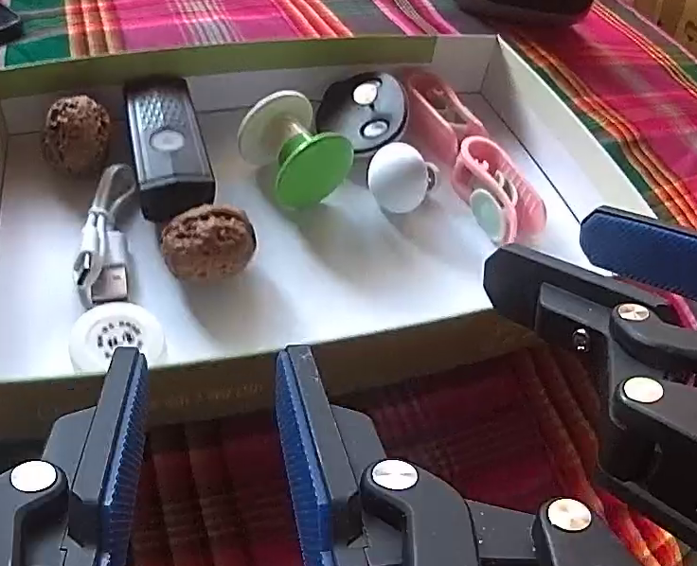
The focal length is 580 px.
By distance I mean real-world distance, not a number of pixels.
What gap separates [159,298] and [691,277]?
164 millimetres

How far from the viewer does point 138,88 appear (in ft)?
0.703

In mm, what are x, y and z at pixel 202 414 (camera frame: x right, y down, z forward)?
(-39, 37, 155)

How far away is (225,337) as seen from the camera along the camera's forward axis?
0.180 metres

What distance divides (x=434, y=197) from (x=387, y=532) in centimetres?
17.7

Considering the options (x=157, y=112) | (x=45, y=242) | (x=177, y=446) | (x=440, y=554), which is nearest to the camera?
(x=440, y=554)

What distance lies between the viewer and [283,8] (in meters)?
0.326

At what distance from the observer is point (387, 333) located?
150 millimetres

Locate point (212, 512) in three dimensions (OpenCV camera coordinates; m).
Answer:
(-0.034, 0.063, 0.148)

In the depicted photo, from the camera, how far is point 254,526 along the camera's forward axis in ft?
0.486

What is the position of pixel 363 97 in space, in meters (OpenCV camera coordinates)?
(0.008, -0.075, 0.231)

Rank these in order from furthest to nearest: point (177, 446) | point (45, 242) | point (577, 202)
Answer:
point (577, 202), point (45, 242), point (177, 446)

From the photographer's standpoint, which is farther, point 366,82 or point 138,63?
point 366,82

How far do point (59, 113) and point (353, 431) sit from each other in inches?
6.62

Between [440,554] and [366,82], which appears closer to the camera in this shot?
[440,554]

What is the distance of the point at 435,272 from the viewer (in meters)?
0.214

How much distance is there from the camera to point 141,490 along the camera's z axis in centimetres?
14.7

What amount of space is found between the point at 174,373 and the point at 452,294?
110 mm

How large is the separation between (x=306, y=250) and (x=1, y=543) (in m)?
0.158

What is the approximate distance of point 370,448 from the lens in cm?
9.3

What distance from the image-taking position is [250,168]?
0.228m

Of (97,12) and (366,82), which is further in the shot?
(97,12)

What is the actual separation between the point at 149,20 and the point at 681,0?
89.2 centimetres
